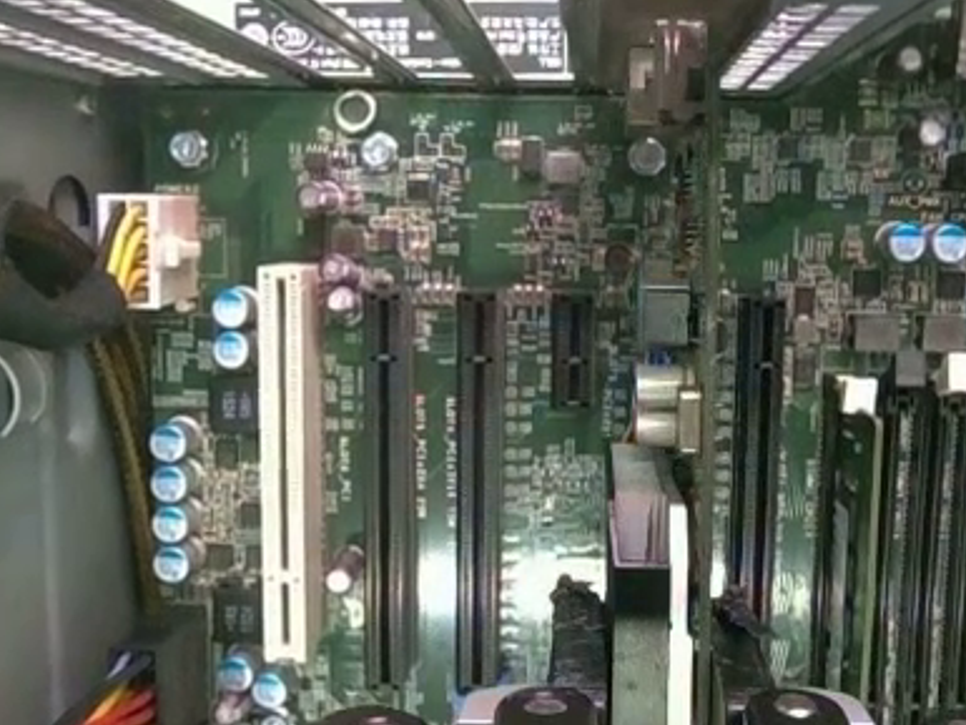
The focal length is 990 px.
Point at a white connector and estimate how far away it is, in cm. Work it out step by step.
Location: (169, 214)
Endpoints: (149, 194), (149, 309)
Size in the image = 309 - 194 = 115 px
Actual size: about 2.3 cm
Depth = focal length * actual size / size in the image = 990 * 2.3 / 115 = 19.8 cm
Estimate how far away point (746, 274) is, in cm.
21.9
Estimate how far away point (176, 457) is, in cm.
21.4
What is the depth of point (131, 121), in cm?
21.4
